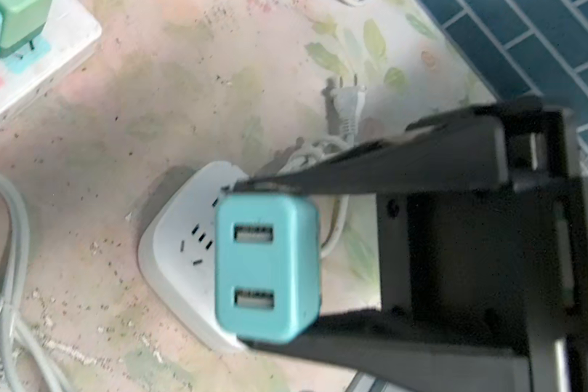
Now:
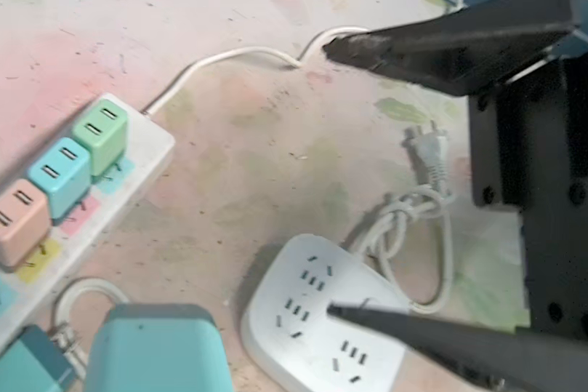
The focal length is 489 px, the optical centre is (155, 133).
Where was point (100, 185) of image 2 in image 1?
[7, 60]
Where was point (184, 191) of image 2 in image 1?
[101, 91]
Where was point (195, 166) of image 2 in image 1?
[116, 66]
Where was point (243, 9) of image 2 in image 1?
out of view
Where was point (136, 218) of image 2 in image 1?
[41, 109]
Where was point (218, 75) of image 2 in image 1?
out of view
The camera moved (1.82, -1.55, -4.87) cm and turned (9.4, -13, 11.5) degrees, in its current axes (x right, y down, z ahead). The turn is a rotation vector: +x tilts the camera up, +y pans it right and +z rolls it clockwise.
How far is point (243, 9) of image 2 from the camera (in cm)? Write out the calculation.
Same point in image 1: out of view, so can't triangulate
Depth ≈ 56.5 cm
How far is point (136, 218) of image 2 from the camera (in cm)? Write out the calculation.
Same point in image 1: (41, 109)
Lens distortion: small, but non-square pixels can throw off triangulation
Depth ≈ 40.1 cm
